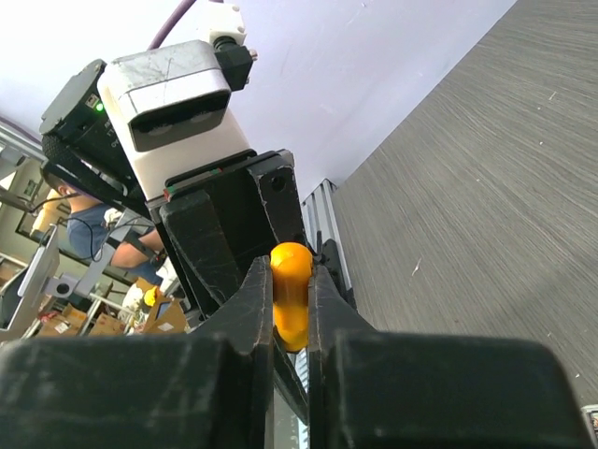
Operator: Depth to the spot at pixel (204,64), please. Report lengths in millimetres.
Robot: around 139 mm
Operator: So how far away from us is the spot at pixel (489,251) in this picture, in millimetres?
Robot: around 364 mm
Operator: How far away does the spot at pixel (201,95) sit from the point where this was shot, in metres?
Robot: around 0.138 m
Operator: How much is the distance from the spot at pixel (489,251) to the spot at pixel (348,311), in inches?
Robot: around 12.8 in
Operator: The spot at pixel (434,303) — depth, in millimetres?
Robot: around 387 mm
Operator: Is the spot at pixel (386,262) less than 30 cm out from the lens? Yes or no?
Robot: no
